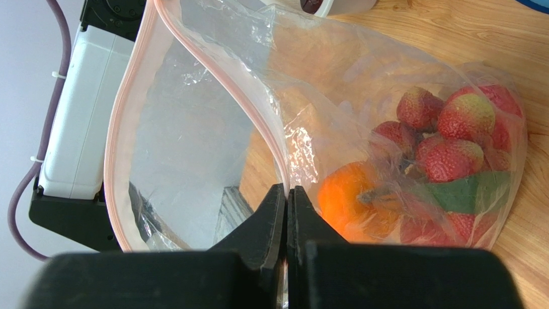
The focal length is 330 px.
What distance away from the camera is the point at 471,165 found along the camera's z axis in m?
0.239

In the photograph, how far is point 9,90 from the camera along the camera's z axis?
525 mm

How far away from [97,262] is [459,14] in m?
0.384

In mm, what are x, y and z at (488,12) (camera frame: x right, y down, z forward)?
(203, -134, 297)

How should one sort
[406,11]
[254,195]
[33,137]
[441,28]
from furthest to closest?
1. [254,195]
2. [33,137]
3. [406,11]
4. [441,28]

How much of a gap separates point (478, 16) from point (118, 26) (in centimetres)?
34.8

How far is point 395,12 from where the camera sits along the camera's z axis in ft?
1.263

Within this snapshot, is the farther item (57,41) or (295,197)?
(57,41)

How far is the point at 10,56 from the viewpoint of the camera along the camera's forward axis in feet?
1.660

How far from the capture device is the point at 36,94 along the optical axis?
1.782ft

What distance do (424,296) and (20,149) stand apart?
703 millimetres

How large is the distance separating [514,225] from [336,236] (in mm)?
287

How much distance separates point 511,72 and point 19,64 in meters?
0.657

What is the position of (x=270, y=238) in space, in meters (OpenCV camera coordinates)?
(-0.001, 0.022, 0.086)

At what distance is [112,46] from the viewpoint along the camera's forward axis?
1.041 feet

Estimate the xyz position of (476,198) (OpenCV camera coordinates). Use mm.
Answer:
(160, 35, 250)

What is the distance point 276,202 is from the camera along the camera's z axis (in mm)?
119

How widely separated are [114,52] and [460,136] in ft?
1.058

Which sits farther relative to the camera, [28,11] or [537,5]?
[28,11]

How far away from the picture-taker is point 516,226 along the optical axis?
0.283 m

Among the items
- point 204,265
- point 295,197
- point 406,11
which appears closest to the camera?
point 204,265

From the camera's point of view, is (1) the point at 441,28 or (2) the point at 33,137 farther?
(2) the point at 33,137

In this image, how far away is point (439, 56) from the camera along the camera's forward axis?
34.0 centimetres
